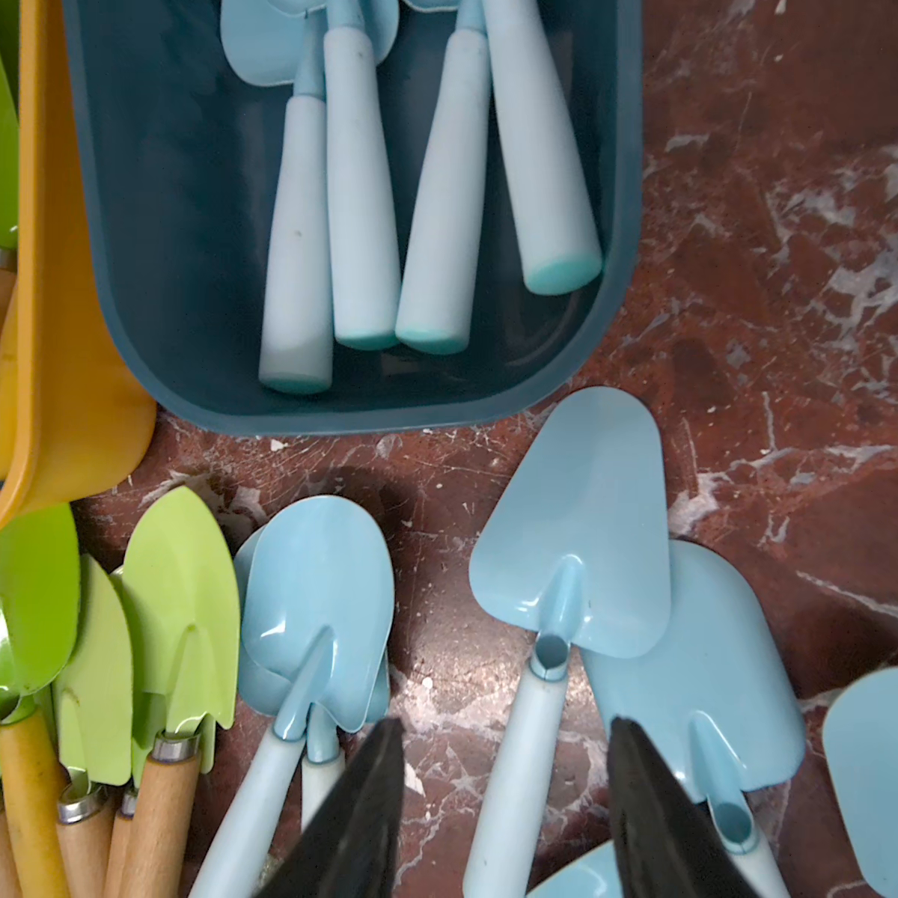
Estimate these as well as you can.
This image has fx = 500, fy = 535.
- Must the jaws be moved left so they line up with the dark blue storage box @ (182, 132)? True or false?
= True
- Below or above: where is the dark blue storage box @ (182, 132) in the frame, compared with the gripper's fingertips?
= Above
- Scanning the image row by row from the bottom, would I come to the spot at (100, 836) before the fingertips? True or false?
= True
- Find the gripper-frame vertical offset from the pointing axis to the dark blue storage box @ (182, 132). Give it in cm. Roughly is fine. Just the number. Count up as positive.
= 10
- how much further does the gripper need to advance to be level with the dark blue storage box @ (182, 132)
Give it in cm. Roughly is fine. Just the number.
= 15
